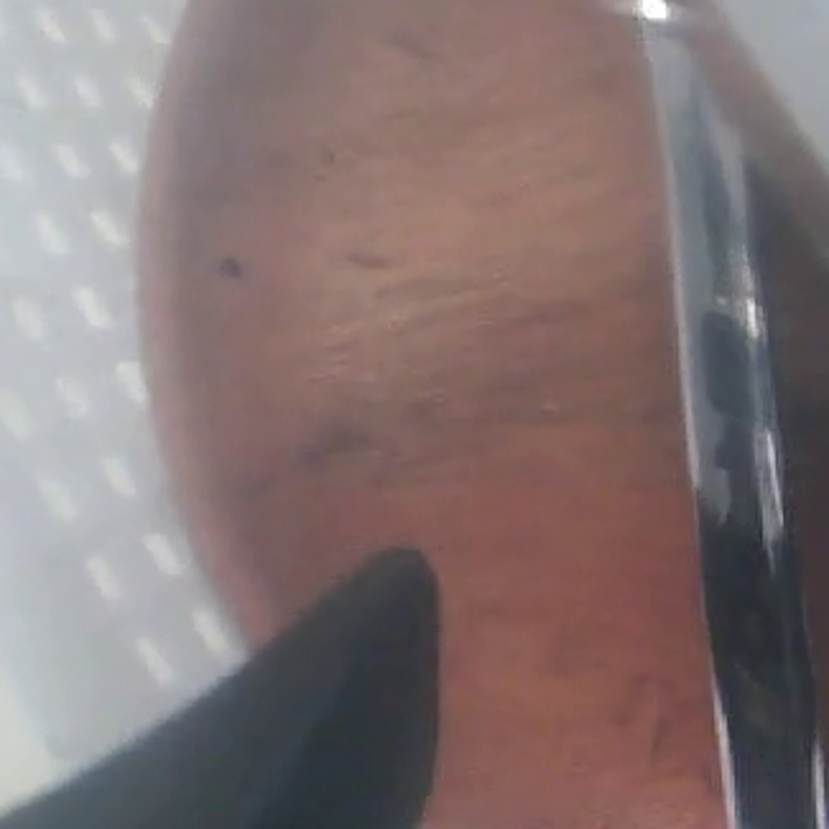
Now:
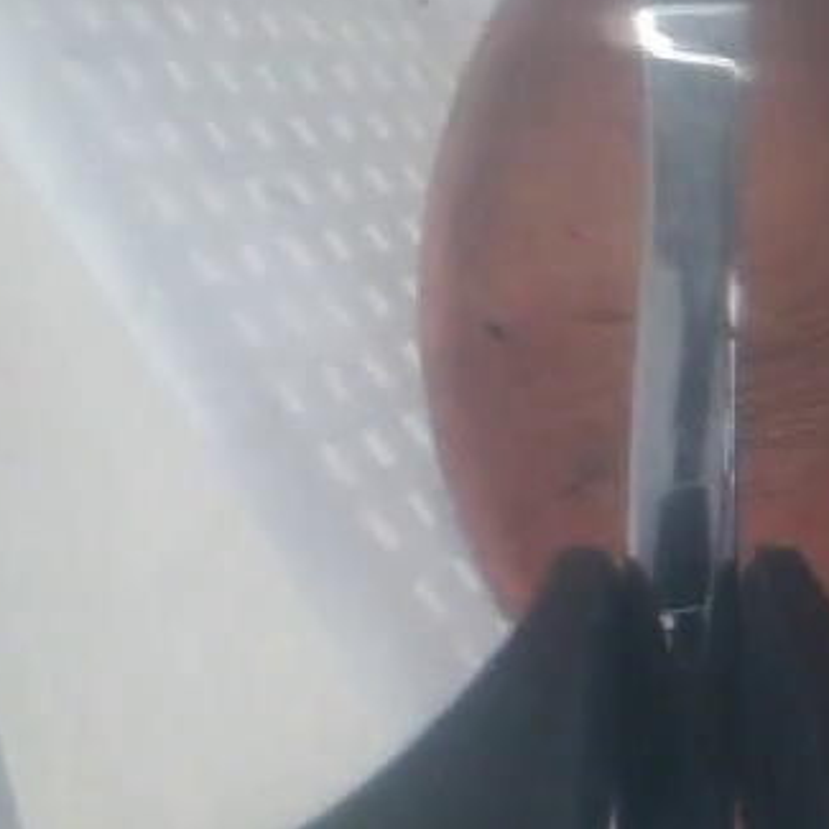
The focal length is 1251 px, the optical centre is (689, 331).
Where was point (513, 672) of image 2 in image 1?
on the gripper
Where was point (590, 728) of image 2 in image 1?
on the gripper
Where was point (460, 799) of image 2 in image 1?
on the gripper
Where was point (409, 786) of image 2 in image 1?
on the gripper
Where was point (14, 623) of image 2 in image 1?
out of view
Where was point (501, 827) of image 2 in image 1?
on the gripper
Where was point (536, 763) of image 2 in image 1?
on the gripper
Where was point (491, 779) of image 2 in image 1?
on the gripper
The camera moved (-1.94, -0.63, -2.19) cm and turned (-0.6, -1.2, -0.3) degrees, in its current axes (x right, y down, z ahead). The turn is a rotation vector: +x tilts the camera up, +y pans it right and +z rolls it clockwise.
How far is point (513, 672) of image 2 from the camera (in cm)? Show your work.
Match in image 1: it moves with the camera, so can't triangulate
Depth by eye: about 9.0 cm
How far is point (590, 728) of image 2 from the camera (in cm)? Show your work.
Match in image 1: it moves with the camera, so can't triangulate
Depth by eye: about 8.4 cm
